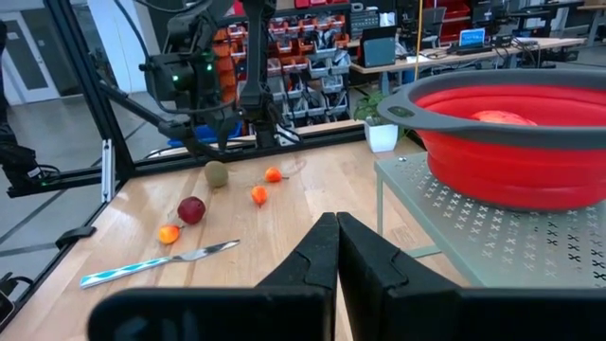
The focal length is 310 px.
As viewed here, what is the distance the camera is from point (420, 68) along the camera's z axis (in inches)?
92.60

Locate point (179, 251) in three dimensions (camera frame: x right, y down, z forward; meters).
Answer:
(-0.202, 0.128, 0.494)

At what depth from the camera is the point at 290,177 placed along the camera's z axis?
0.686 m

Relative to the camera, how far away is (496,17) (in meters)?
3.398

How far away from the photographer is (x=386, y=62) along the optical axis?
235.0cm

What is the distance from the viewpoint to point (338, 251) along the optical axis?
8.0 cm

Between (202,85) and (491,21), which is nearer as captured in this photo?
(202,85)

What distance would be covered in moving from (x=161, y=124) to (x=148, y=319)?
632 millimetres

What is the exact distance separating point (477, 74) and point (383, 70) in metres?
2.122

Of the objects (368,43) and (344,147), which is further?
(368,43)

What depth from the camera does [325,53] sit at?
2326 millimetres

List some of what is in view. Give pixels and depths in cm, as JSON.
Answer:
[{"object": "bowl", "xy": [512, 142], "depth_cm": 19.2}]

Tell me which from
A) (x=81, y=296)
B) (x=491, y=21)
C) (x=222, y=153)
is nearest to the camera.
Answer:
(x=81, y=296)

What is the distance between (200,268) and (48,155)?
3622mm

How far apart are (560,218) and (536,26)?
577.5 centimetres

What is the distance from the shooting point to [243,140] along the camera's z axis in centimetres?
86.3

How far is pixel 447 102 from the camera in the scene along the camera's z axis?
0.338 m

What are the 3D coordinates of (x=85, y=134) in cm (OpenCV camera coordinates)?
(-257.7, -44.1, 358.2)
